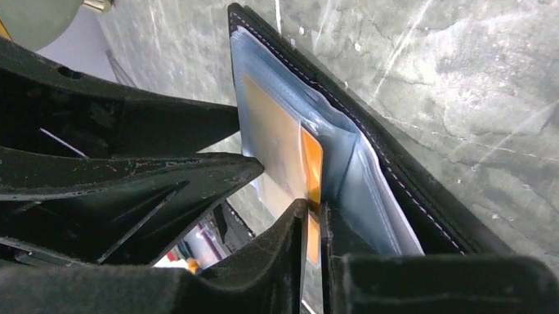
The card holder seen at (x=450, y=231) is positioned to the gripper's right.
